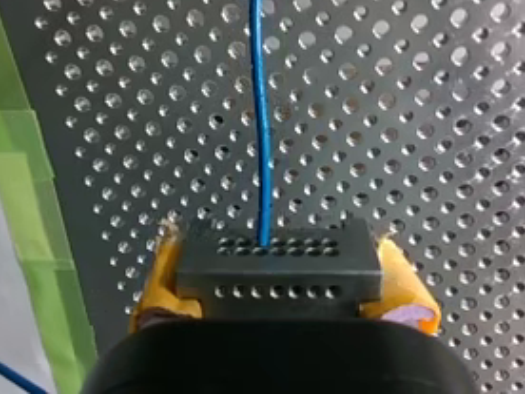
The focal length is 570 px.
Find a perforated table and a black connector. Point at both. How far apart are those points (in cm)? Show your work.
Perforated table: at (480, 128), depth ≈ 32.3 cm
Black connector: at (278, 267), depth ≈ 11.6 cm
Offset in the image plane ≈ 12.6 cm
Depth offset = 32.3 − 11.6 = 20.7 cm
Total distance = √(offset in the image plane² + depth offset²) = √(12.6² + 20.7²) = 24.2 cm
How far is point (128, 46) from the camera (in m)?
0.329
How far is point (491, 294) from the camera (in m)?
0.365
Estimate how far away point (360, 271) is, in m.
0.115
